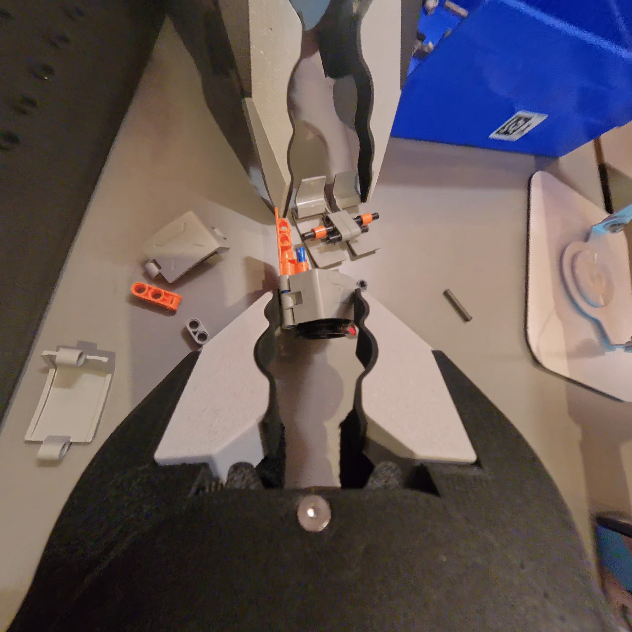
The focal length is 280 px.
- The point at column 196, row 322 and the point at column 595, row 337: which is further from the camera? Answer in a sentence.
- Comparing the point at column 595, row 337 and the point at column 196, row 322, the more distant object is the point at column 595, row 337.
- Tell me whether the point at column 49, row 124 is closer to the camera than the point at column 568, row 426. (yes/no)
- yes
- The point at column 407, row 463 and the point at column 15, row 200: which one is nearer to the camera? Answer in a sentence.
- For the point at column 407, row 463 versus the point at column 15, row 200, closer to the camera is the point at column 407, row 463.
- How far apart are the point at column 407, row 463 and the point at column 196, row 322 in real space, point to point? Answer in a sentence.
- The vector from the point at column 407, row 463 to the point at column 196, row 322 has a length of 13.2cm.
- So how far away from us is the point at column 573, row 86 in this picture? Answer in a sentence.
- The camera sees the point at column 573, row 86 at a depth of 22.2cm.
